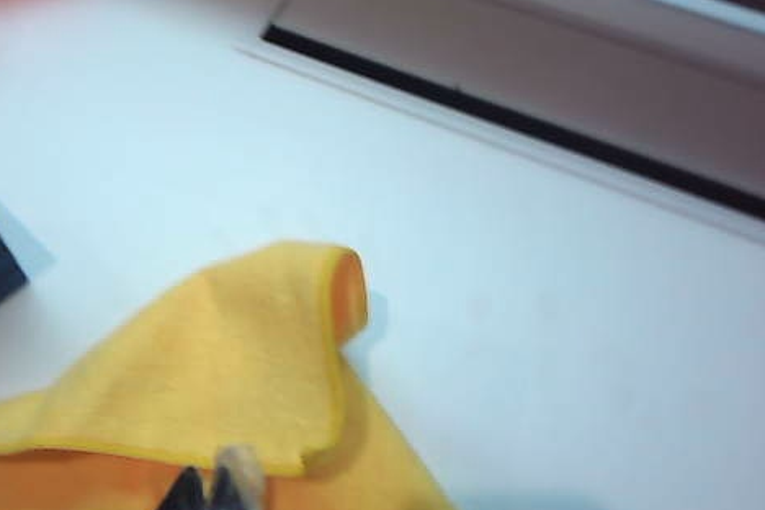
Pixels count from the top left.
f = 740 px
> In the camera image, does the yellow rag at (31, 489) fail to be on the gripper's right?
yes
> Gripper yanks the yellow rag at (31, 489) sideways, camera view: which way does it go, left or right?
right
